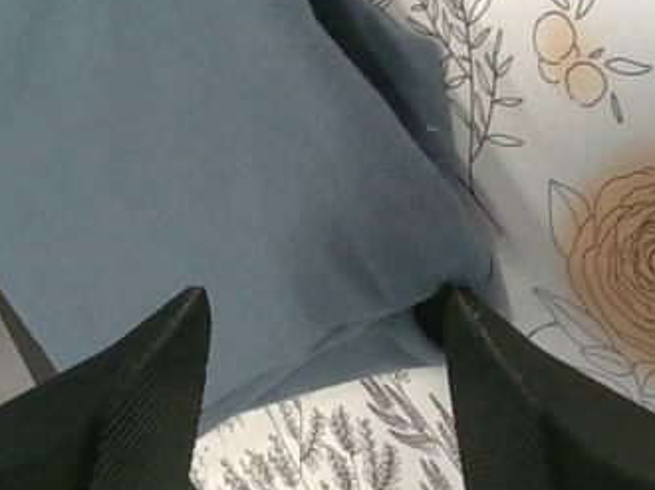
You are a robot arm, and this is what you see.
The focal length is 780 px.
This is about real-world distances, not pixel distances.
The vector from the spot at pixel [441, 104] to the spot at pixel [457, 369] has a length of 6 cm.
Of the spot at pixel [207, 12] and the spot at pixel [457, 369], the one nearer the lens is the spot at pixel [457, 369].
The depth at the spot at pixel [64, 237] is 25 cm.
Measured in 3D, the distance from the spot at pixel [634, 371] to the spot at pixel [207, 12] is 11 cm.
